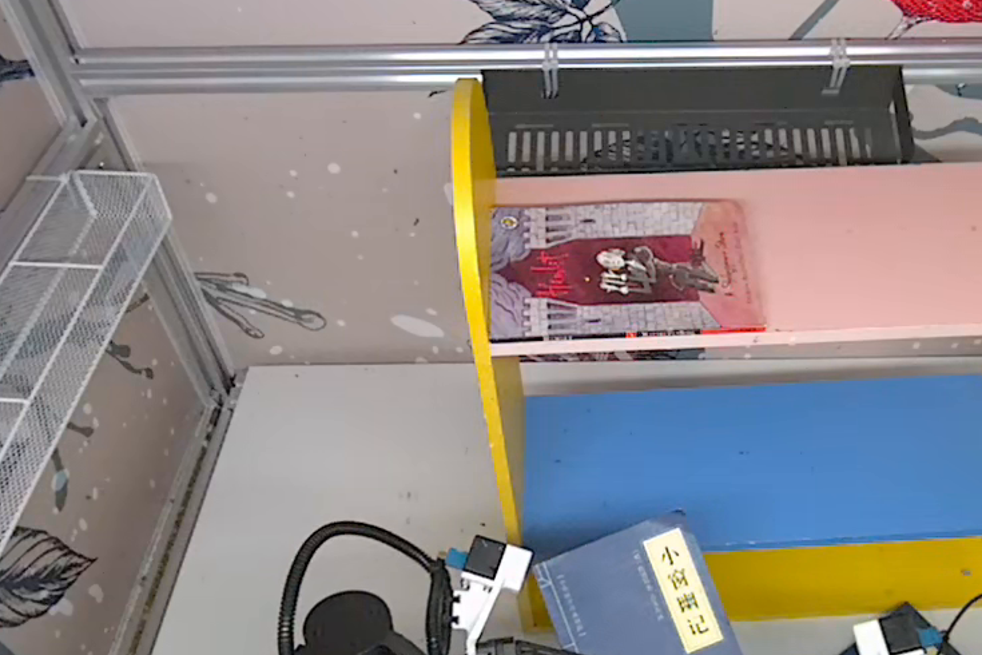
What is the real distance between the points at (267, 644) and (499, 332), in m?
0.49
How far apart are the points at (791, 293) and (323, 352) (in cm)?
73.1
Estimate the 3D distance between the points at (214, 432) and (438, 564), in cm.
63.2
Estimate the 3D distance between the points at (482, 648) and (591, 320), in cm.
24.3
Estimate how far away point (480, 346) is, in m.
0.68
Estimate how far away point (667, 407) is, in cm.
99.8
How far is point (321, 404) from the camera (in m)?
1.21
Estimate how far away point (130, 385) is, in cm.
109.8
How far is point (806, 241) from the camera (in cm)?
75.6
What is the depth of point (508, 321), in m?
0.69
